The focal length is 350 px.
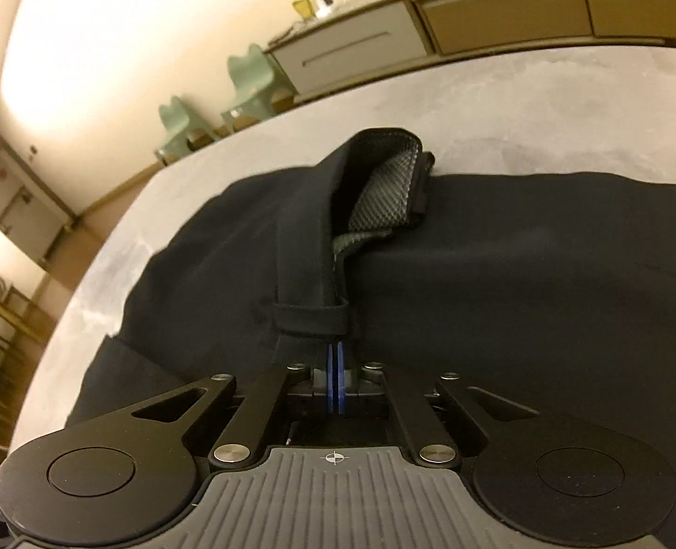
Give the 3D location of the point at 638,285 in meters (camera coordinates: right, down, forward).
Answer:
(0.146, 0.005, 0.123)

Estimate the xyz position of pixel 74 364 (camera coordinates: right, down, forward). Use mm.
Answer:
(-355, 121, 359)

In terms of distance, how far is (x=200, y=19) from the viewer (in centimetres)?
147.5

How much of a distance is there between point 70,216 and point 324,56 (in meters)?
4.053

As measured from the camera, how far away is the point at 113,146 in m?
2.592

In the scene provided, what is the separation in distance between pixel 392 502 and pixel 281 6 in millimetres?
1920

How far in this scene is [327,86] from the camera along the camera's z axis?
4.503ft

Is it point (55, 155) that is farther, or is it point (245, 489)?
point (55, 155)

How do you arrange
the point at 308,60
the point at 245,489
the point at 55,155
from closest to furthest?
the point at 245,489 → the point at 308,60 → the point at 55,155

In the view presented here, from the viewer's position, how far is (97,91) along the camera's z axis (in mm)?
2042

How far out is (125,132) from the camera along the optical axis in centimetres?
240.6

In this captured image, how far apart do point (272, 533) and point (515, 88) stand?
36.2cm

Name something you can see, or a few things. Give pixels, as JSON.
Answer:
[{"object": "waistband", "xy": [308, 260]}]

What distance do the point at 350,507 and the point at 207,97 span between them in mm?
2458

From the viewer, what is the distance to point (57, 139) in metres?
2.658

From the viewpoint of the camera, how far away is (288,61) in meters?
1.311

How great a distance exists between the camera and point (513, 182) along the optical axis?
0.653 feet
